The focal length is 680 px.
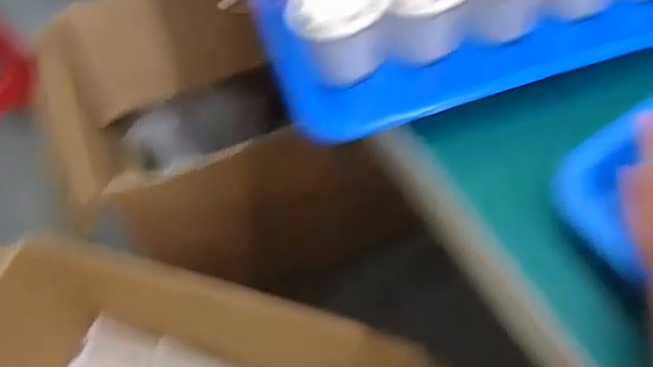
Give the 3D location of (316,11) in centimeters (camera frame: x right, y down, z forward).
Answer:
(-0.7, -11.6, 46.0)

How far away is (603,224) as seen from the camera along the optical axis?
1.271 feet

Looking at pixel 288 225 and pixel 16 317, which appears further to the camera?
pixel 288 225

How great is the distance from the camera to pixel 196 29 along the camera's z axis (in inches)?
42.56

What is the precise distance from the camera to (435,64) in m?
0.510

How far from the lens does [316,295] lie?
0.936 metres

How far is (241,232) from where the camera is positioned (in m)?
0.910

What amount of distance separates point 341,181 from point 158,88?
0.379 meters

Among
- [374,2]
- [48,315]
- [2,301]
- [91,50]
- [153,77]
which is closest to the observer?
[374,2]

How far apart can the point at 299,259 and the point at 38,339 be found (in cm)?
34.6

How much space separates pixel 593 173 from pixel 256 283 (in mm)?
604

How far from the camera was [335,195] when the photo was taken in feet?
2.890

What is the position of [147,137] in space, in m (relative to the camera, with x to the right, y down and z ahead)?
(-0.294, -0.075, 1.127)

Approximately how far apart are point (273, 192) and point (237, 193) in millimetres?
47

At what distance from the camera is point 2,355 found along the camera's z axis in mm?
813

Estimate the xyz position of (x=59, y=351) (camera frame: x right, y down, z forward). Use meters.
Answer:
(-0.354, 0.223, 0.905)

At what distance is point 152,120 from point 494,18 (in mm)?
737

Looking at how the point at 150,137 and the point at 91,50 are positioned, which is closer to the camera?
the point at 91,50

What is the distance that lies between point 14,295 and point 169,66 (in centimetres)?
43.8

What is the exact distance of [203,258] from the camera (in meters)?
0.911

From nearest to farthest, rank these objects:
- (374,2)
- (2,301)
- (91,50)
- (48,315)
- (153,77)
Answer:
1. (374,2)
2. (2,301)
3. (48,315)
4. (91,50)
5. (153,77)

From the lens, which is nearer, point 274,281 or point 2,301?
point 2,301

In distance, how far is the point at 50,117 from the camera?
0.926m
